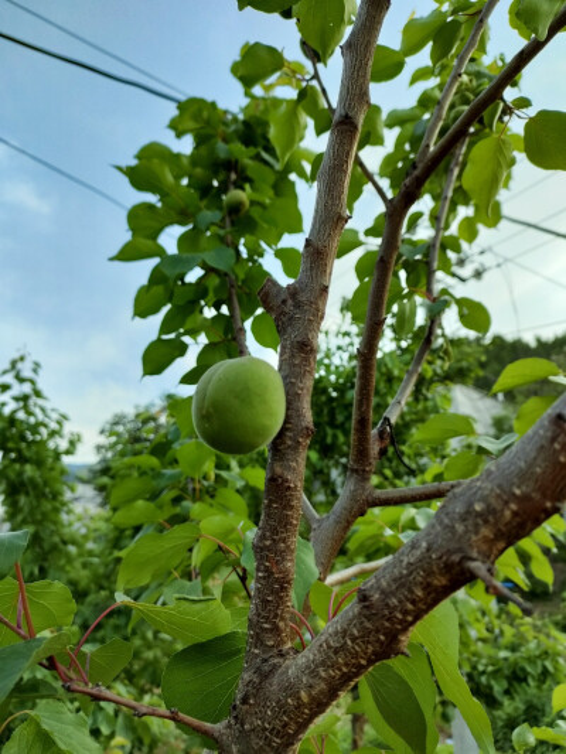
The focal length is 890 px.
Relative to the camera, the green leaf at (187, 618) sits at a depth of 0.391m.
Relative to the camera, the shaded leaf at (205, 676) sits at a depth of 0.380m.
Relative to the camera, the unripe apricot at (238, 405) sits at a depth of 0.375m.
